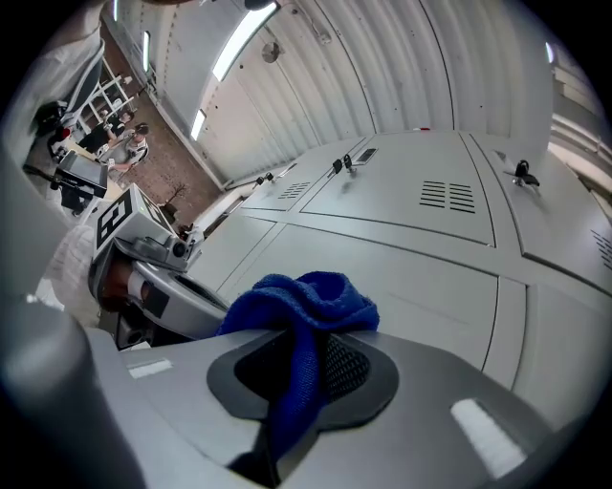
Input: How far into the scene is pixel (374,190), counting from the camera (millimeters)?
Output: 196 mm
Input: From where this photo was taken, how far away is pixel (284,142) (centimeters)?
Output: 191.6 cm
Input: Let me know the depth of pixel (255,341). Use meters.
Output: 0.067 m
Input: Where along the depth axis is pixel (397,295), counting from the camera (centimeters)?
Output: 9.9 cm
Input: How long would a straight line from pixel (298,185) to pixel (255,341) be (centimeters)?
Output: 33.5 cm
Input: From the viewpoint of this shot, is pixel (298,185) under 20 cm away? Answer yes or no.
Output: no
